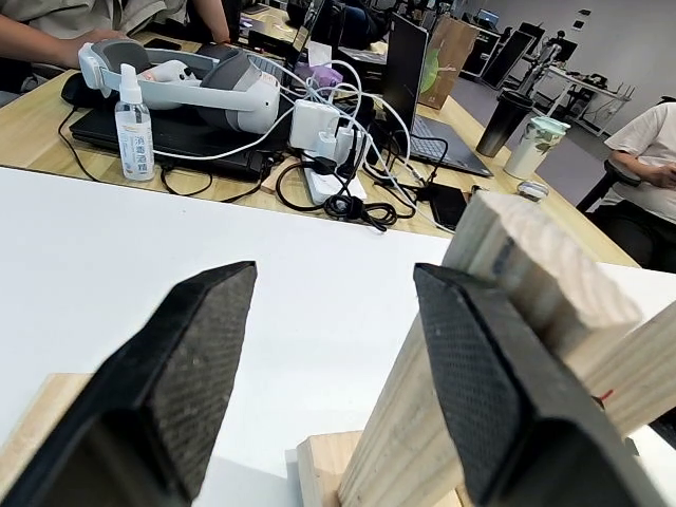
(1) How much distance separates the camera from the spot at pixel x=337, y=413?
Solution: Roughly 26.8 centimetres from the viewpoint.
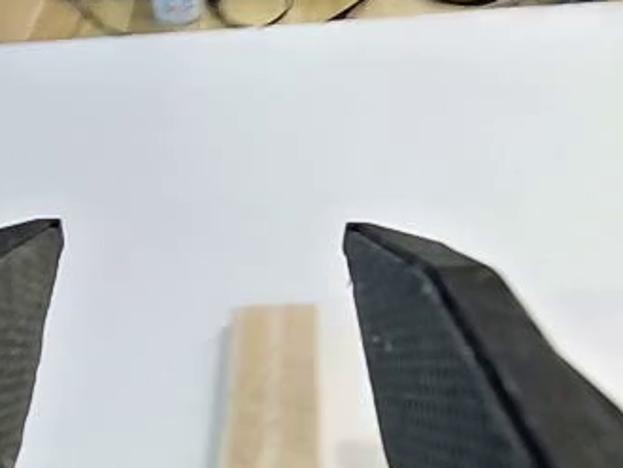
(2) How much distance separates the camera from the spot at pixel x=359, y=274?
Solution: Roughly 9.9 centimetres from the viewpoint.
